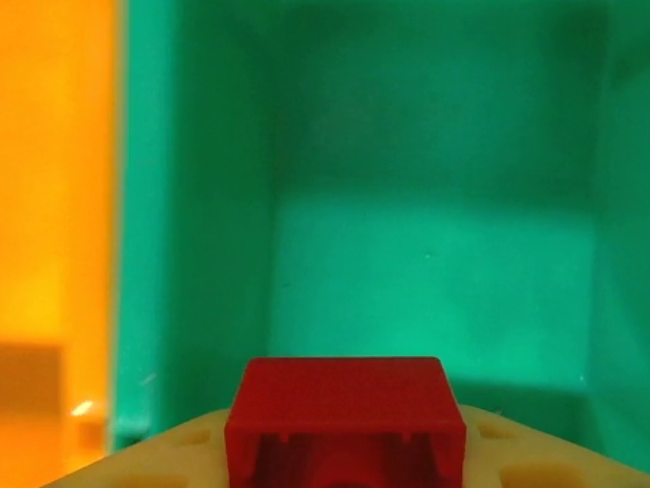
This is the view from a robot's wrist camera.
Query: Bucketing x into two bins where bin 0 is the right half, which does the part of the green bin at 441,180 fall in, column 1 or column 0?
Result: Column 0
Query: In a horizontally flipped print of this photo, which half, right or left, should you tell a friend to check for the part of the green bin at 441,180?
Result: Left
